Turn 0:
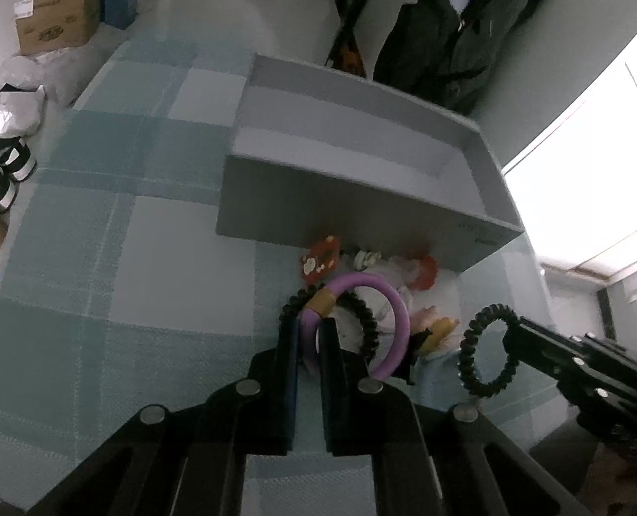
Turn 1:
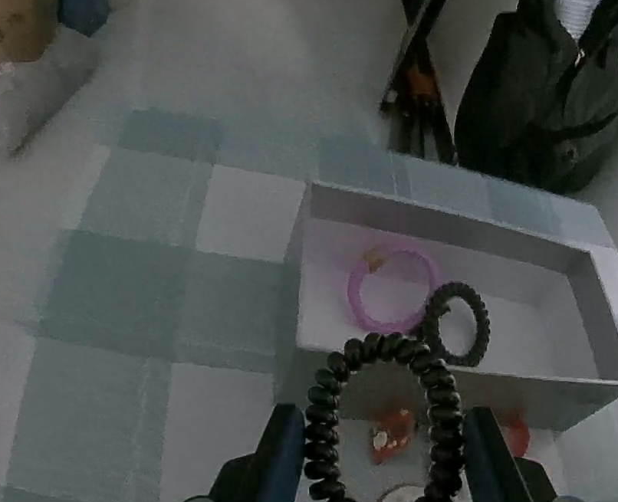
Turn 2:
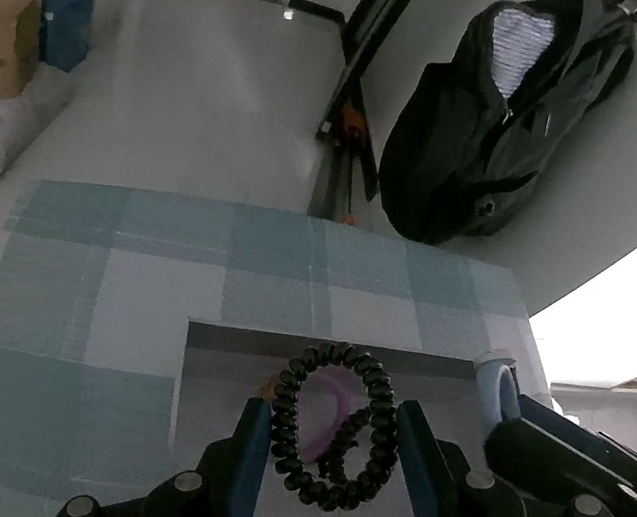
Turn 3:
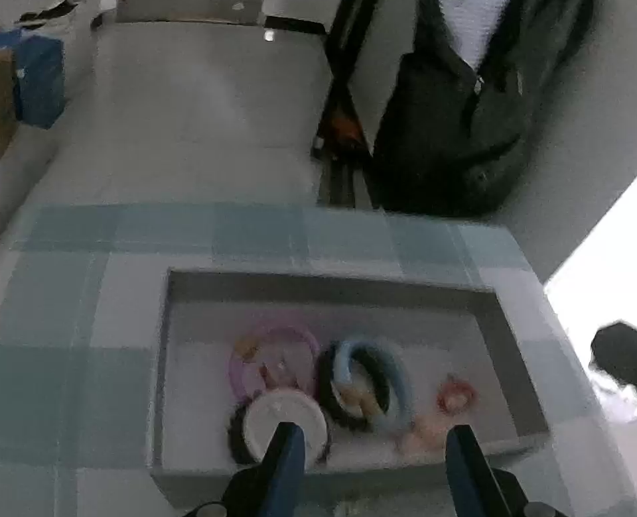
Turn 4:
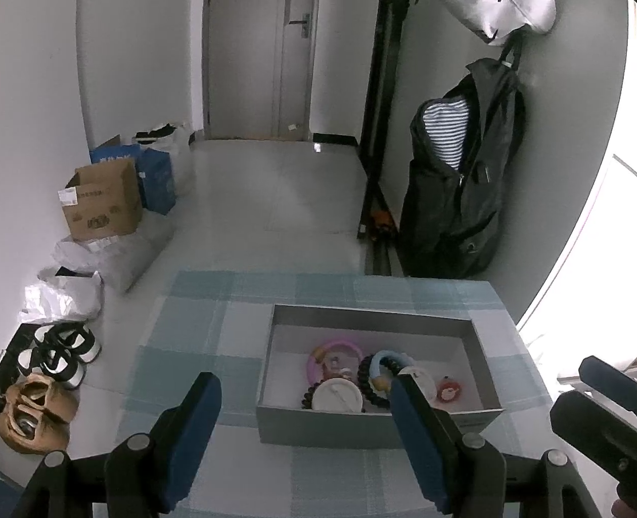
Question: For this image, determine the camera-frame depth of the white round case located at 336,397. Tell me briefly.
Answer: It's roughly 0.228 meters from the lens.

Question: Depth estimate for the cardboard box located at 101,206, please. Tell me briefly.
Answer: The depth is 0.852 meters.

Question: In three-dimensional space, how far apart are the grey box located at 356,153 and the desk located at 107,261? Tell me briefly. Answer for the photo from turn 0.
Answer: It's about 0.190 meters.

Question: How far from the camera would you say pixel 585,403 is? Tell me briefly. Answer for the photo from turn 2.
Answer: I'd estimate 0.974 meters.

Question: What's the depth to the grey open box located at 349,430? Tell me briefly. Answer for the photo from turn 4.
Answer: 0.190 meters.

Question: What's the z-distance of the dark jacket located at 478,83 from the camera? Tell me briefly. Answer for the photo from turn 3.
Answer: Estimated at 0.443 meters.

